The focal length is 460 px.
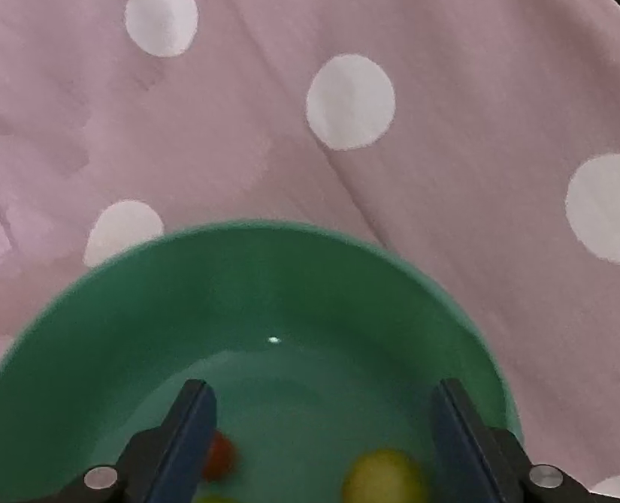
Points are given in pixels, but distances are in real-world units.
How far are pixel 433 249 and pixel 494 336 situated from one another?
2.56 inches

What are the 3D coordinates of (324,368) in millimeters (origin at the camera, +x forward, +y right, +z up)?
(215, 7, -55)

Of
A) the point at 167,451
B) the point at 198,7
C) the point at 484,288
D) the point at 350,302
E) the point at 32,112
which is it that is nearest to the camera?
the point at 167,451

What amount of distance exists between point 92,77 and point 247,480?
302 millimetres

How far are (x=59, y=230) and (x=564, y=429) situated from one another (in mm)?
369

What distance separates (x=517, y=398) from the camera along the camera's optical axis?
0.22 metres

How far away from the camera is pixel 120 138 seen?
0.34 m

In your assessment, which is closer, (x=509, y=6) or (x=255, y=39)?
(x=509, y=6)

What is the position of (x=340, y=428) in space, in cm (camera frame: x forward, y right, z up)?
(19.8, 1.4, -8.0)

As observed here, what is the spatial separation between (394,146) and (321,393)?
0.17 m

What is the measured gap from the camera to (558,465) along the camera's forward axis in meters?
0.19

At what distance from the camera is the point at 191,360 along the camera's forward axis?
22.7 cm

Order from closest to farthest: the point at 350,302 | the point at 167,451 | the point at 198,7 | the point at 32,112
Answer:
the point at 167,451 → the point at 350,302 → the point at 32,112 → the point at 198,7

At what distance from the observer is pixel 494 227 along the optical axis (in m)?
0.26

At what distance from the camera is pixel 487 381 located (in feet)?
0.43

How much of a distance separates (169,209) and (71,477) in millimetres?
207

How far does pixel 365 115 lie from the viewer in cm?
30.1

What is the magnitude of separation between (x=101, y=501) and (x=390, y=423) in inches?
5.73

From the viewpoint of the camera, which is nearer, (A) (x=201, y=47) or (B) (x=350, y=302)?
(B) (x=350, y=302)

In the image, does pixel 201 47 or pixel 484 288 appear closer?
pixel 484 288

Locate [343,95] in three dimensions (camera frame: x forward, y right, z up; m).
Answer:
(0.308, 0.023, 0.108)

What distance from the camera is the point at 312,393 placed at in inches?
8.30

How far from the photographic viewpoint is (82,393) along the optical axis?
0.20 m
